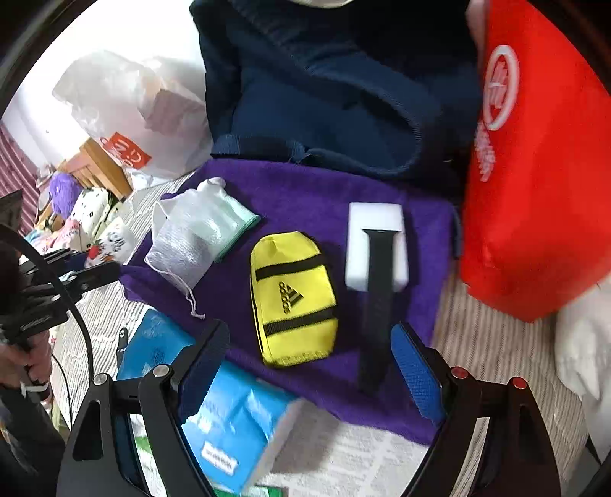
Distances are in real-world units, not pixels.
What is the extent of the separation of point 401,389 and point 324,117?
0.297 m

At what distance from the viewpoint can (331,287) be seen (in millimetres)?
184

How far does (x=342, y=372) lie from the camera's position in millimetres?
171

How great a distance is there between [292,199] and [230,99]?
0.666 ft

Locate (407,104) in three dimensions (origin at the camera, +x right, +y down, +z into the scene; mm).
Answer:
(70, -112, 133)

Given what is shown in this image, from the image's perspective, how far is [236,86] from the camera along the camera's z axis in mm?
272

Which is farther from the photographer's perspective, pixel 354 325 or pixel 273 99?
pixel 273 99

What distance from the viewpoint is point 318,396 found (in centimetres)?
13.8

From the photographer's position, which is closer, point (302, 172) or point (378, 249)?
point (378, 249)

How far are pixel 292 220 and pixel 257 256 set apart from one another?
0.245 feet

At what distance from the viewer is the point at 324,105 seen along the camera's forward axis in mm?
253

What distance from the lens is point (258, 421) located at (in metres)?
0.118

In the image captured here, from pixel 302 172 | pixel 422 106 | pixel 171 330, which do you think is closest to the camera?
pixel 422 106

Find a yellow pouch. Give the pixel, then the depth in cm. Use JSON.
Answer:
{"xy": [291, 298], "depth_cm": 18.4}

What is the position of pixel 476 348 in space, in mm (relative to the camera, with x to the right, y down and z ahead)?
(149, 79, 162)

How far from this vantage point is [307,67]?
158mm

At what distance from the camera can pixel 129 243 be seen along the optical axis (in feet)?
0.526

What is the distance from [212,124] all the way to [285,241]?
264 mm
